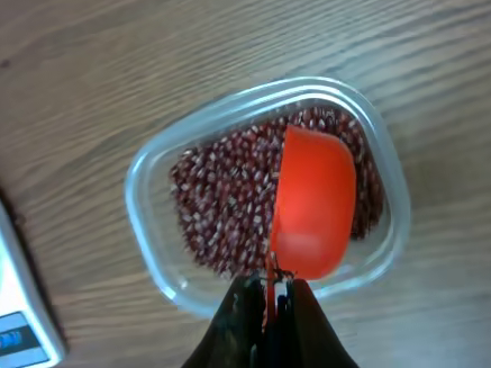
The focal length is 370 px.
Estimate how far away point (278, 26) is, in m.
0.257
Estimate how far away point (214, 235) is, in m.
0.236
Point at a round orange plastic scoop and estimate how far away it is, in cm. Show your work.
Location: (316, 181)
Edge pixels: (276, 199), (353, 210)
Apparent size = sqrt((353 - 276)^2 + (210 - 199)^2) = 78 px
True size: about 2.8 cm
Distance = focal length * true size / apparent size = 370 * 2.8 / 78 = 13.3 cm
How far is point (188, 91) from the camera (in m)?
0.280
